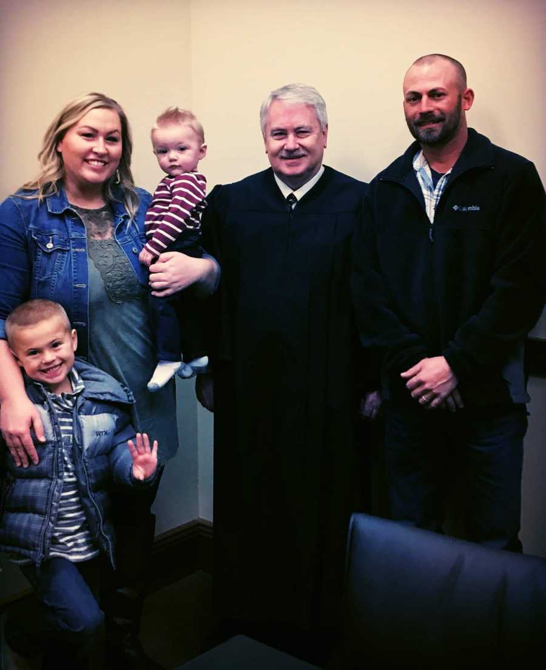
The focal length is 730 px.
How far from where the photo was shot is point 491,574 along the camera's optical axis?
4.13ft

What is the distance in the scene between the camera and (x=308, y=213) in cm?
226

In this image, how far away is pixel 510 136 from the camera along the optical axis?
7.34 feet

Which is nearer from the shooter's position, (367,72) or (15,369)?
(15,369)

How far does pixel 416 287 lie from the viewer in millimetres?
2059

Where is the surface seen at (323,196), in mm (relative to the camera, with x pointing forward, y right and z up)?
(2271, 158, 434)

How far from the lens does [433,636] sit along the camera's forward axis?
128 centimetres

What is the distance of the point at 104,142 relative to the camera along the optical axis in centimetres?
195

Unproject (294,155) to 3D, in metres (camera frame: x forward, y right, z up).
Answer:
(2.21, 0.07, 0.54)

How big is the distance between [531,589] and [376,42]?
189 centimetres

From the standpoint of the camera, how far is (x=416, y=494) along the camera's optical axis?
215 cm

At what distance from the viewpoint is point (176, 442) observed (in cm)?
228

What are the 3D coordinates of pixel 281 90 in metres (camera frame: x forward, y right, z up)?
(2.19, 0.02, 0.74)

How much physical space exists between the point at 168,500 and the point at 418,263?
1560 mm

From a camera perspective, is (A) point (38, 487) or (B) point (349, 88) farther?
(B) point (349, 88)

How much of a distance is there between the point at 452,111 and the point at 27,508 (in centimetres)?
153

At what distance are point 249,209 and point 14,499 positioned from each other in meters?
1.13

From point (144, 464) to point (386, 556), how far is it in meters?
0.73

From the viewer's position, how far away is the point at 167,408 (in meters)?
2.23

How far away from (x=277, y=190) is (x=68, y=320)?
80 cm

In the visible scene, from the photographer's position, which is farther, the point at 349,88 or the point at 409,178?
the point at 349,88

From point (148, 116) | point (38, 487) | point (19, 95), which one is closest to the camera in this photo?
point (38, 487)

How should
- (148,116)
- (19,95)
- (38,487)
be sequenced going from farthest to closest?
(148,116), (19,95), (38,487)
